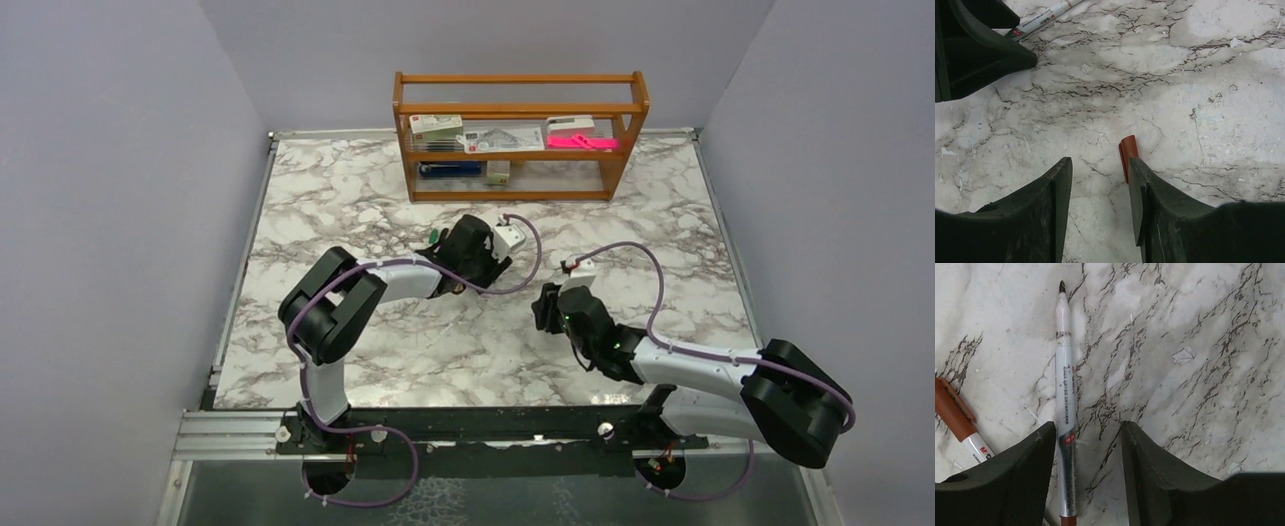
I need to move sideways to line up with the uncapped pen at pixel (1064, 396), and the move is 14 millimeters to the left.
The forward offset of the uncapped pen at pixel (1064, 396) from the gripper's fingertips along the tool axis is 16 millimeters.
